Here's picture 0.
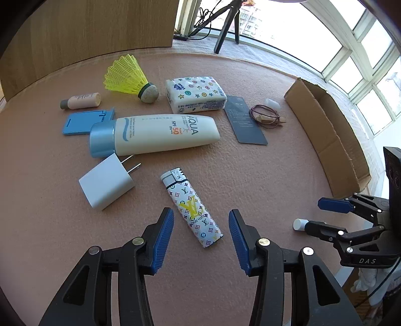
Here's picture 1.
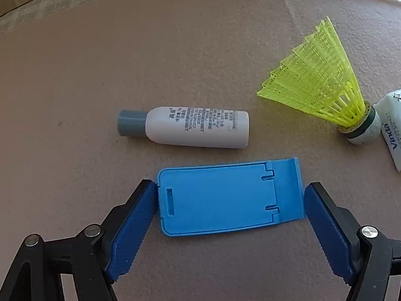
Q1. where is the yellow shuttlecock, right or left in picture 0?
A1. left

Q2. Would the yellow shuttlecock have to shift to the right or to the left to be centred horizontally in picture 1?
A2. left

